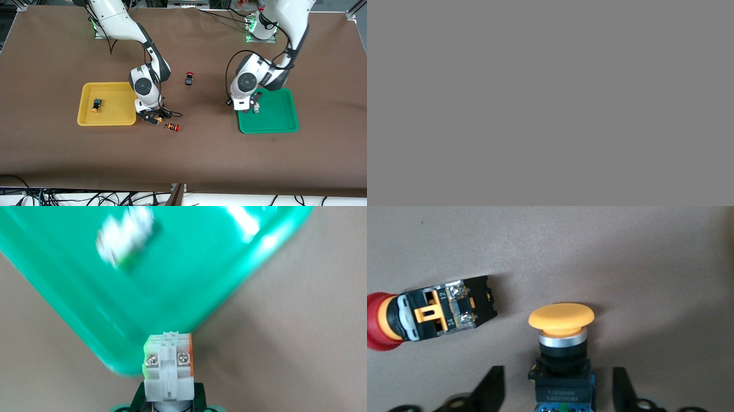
### Looking at this frame, how far are the fingertips from the black-bodied yellow-capped button at column 561, row 324?
Around 43 millimeters to the black-bodied yellow-capped button at column 561, row 324.

